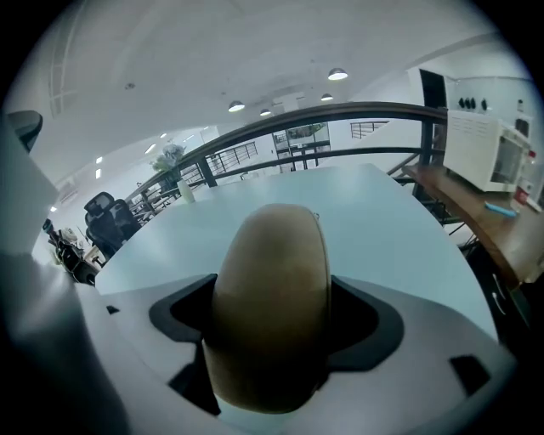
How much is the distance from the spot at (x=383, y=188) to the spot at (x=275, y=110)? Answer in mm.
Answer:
6399mm
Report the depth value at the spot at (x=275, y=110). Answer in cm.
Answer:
476.6cm
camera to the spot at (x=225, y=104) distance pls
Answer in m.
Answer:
3.713m
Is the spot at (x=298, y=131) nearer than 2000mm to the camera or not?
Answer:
Nope
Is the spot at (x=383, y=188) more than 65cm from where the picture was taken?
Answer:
Nope
